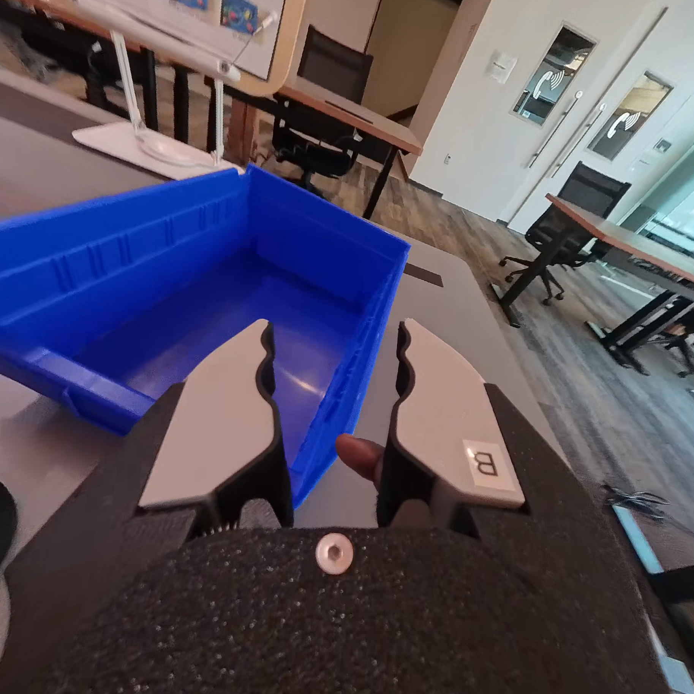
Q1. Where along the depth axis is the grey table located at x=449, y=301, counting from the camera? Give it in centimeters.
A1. 53 cm

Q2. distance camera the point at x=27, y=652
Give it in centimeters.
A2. 4 cm

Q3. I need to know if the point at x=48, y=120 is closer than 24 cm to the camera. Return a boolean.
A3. false

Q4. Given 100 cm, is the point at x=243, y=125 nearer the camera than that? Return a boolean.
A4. false

